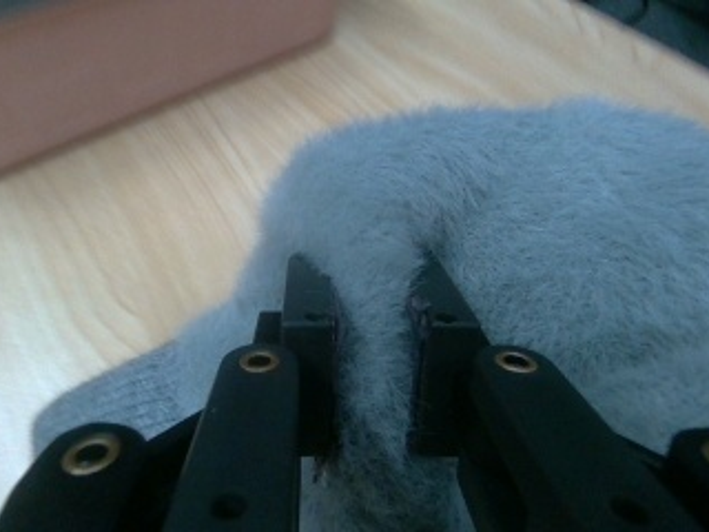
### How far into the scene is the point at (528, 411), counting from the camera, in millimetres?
62 millimetres

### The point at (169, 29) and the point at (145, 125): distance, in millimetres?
53 millimetres

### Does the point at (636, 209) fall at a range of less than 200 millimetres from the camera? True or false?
True

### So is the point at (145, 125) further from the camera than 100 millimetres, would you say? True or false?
True

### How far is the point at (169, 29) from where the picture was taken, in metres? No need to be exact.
0.22 metres

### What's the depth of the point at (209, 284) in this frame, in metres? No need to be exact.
0.20 metres

